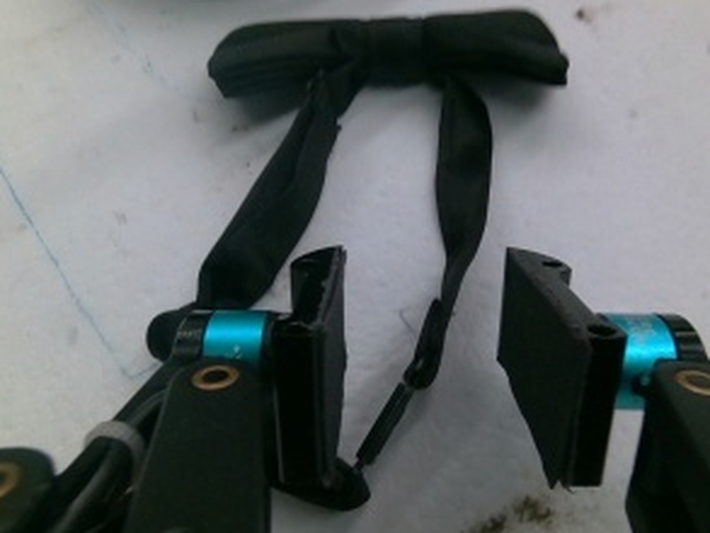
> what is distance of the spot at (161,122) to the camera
6.3 in
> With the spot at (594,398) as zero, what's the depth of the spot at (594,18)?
3.7 in
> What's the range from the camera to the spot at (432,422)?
4.3 in
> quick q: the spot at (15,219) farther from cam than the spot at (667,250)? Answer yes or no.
yes
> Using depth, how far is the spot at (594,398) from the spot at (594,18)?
5.6 in
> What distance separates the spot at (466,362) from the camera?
4.5 in
